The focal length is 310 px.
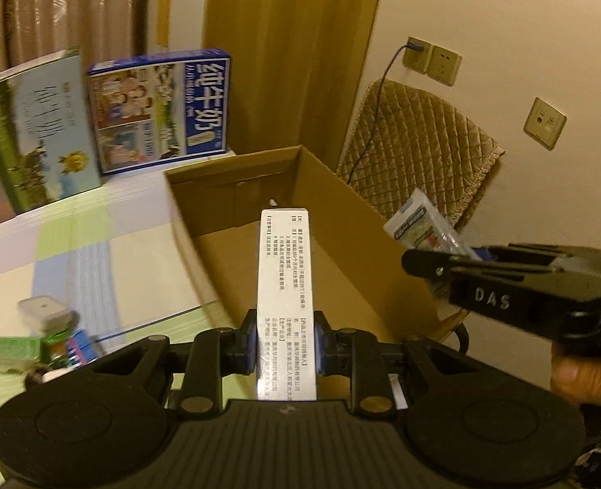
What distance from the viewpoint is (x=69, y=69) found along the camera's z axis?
321mm

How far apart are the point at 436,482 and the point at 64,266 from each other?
0.506 m

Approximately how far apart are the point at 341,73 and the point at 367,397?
35.98 inches

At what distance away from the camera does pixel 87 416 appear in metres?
0.045

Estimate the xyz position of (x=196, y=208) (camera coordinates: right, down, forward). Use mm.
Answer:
(-148, -52, 419)

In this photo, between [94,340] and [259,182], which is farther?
[259,182]

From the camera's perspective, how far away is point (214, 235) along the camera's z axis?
465 millimetres

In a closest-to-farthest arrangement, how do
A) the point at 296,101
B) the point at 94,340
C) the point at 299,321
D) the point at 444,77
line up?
1. the point at 299,321
2. the point at 94,340
3. the point at 444,77
4. the point at 296,101

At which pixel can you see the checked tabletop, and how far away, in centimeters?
(89, 269), 37.6 centimeters

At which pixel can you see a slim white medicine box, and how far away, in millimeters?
(284, 278), 143 millimeters

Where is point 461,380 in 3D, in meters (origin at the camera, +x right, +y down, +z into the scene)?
(0.041, 0.034, 0.064)

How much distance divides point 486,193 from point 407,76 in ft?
1.227

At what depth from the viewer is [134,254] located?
1.358 ft

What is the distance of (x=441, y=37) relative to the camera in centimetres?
58.2

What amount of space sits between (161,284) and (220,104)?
0.378 metres

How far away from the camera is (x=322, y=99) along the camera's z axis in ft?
2.732

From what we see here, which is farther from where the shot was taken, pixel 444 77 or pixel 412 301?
pixel 444 77

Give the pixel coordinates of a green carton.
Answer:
[6,347]

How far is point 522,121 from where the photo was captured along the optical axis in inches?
20.03

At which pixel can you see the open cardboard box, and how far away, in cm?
[336,211], 42.9 cm

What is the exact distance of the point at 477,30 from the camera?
49.8 centimetres
